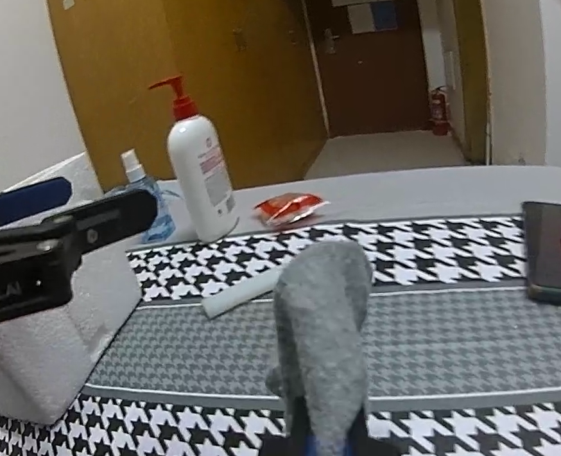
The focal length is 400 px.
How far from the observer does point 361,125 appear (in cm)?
387.0

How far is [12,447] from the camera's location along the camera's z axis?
9.29 inches

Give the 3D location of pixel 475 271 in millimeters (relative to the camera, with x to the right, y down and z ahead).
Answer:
(162, 32, 299)

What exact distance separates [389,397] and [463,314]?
0.302 feet

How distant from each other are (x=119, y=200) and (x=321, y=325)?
0.099 m

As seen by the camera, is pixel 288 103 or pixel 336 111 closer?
pixel 288 103

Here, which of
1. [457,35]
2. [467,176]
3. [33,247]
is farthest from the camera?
[457,35]

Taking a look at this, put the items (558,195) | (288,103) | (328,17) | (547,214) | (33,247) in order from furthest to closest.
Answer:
(328,17), (288,103), (558,195), (547,214), (33,247)

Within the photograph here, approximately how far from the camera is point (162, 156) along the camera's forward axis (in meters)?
1.626

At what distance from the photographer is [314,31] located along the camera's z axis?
3.544 metres

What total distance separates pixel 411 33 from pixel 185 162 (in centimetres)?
364.6

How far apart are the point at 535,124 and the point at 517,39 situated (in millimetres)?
363

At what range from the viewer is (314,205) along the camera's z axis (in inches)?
17.70

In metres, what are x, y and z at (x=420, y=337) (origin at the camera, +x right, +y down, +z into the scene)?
(0.095, 0.073, 0.247)

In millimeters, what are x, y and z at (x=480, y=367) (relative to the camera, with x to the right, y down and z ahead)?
(123, 83, 209)

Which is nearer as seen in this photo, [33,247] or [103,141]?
[33,247]

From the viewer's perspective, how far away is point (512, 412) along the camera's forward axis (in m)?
0.173

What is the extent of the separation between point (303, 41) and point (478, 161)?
1913mm

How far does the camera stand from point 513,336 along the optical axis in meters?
0.223

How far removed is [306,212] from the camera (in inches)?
17.46

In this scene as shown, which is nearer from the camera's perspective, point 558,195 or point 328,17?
point 558,195

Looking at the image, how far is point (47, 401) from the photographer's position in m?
0.253

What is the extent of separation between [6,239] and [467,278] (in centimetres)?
30.8
